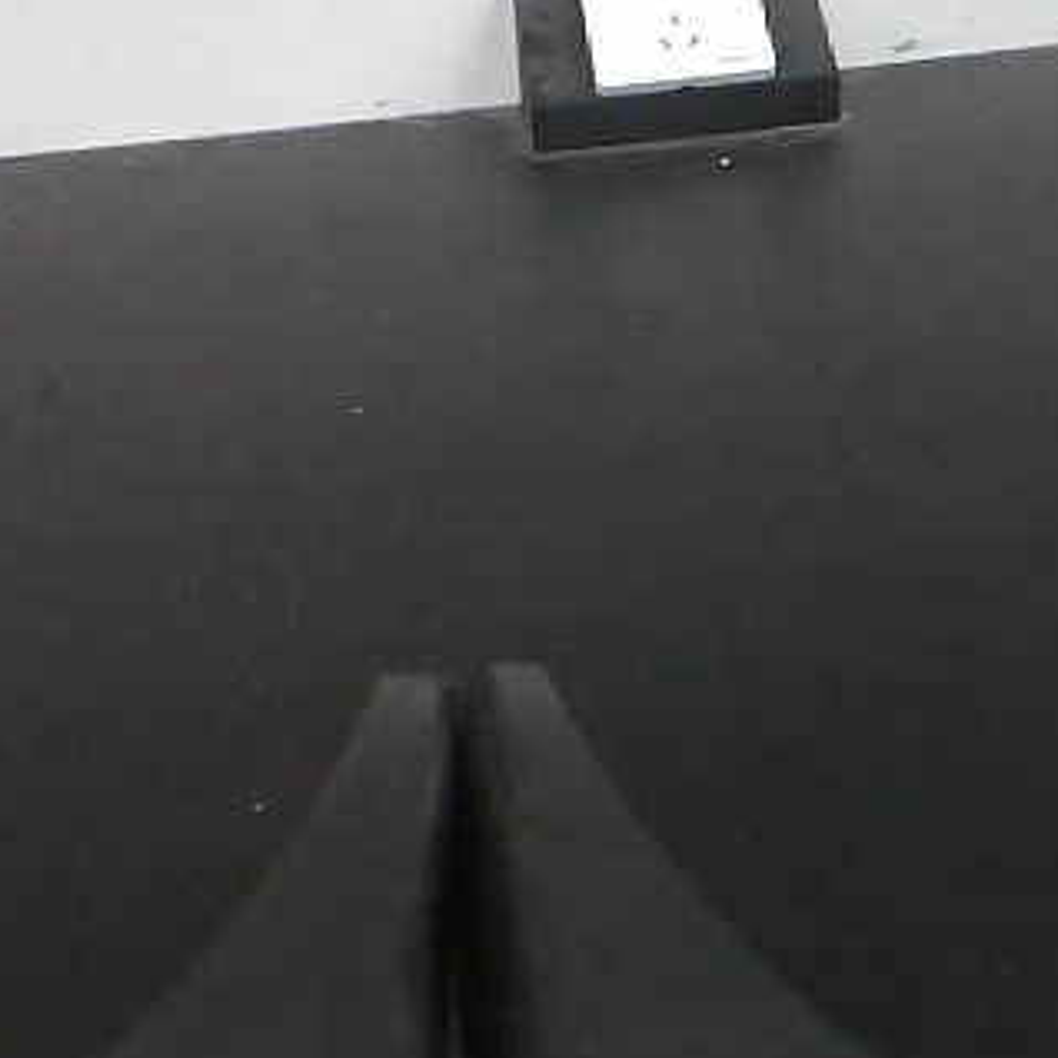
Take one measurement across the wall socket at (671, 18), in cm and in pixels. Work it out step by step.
Physical size ≈ 8.6 cm
Endpoints: (588, 28), (763, 9)
Size in pixels = √((763 - 588)² + (28 - 9)²) = 176 px
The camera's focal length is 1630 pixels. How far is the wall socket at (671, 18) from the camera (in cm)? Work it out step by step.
Depth = focal length · physical size / size in pixels = 1630 · 8.6 / 176 = 79.6 cm
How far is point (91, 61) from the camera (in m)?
0.849
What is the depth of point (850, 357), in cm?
55.1
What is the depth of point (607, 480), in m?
0.491
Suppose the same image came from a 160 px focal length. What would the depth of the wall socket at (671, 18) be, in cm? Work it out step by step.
Depth = focal length · physical size / size in pixels = 160 · 8.6 / 176 = 7.8 cm
